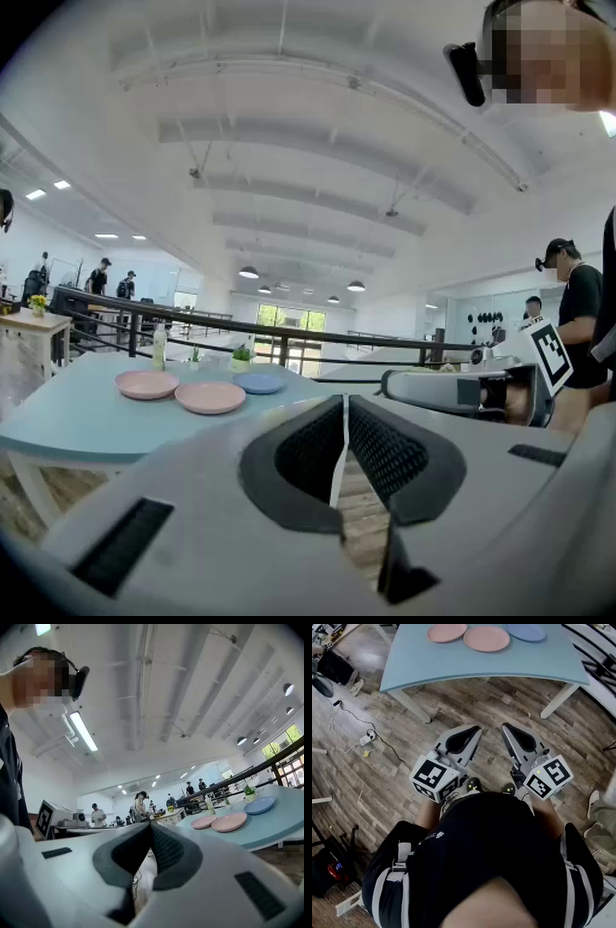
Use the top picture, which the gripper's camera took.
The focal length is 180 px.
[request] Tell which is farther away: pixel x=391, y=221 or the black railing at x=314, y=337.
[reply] pixel x=391, y=221
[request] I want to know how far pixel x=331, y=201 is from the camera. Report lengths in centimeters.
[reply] 361.6
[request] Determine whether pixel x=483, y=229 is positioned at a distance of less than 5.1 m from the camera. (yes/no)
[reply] yes
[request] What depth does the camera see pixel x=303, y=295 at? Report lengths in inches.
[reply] 266.6
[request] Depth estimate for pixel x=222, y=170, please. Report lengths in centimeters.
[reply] 300.7
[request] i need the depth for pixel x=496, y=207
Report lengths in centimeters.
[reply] 209.4
